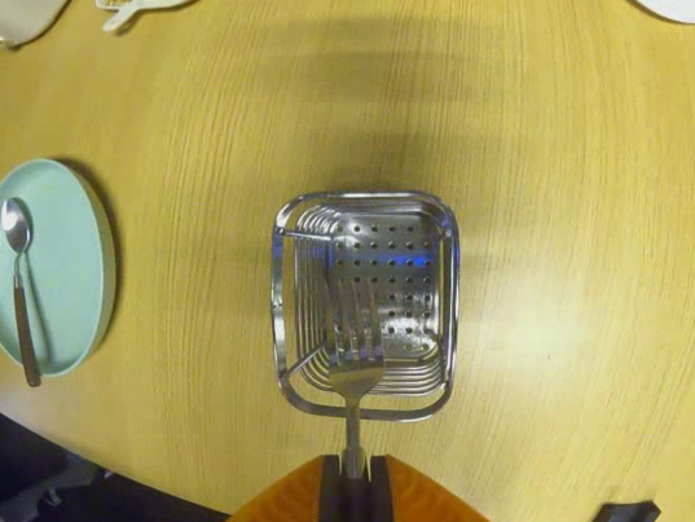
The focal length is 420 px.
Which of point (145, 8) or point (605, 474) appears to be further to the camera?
point (145, 8)

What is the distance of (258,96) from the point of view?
27.9 centimetres

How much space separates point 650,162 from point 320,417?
301 millimetres

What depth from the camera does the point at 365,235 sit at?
0.22m

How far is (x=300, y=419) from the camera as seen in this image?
0.900 feet

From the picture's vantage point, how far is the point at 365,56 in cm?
26.2

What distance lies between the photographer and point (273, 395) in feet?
0.91

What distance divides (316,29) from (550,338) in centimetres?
29.5

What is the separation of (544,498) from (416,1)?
42.6 centimetres

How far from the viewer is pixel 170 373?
0.974 ft

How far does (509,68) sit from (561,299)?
177 millimetres

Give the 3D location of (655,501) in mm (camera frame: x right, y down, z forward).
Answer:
(252, 218, 220)

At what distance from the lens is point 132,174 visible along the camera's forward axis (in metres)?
0.30

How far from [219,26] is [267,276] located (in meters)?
0.24

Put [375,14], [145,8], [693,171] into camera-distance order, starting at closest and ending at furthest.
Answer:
[693,171], [375,14], [145,8]

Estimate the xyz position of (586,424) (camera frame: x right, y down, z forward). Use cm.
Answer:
(16.2, 12.3, 23.3)

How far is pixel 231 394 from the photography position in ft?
0.94

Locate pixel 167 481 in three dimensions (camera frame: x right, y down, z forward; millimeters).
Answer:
(-163, 220, 304)

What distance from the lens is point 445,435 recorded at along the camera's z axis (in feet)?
0.83

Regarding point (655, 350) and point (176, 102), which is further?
point (176, 102)

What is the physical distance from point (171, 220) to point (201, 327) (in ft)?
0.30

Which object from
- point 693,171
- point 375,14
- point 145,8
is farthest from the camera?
point 145,8

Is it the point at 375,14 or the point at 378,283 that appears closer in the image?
the point at 378,283
